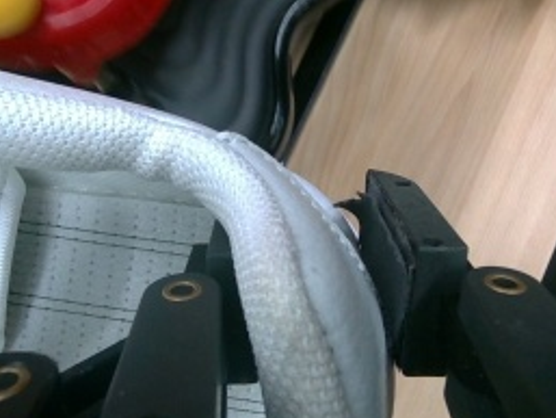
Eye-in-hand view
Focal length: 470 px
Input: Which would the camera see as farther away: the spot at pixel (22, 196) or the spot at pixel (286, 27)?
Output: the spot at pixel (286, 27)
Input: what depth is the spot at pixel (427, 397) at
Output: ~40.4 cm
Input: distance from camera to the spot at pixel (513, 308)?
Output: ~7.0 cm
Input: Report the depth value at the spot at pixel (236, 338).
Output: ~8.3 cm
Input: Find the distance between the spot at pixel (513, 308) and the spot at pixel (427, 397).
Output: ~37.8 cm
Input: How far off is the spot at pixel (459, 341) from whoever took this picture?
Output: ~7.9 cm
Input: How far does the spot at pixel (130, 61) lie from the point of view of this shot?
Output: ~34.4 cm
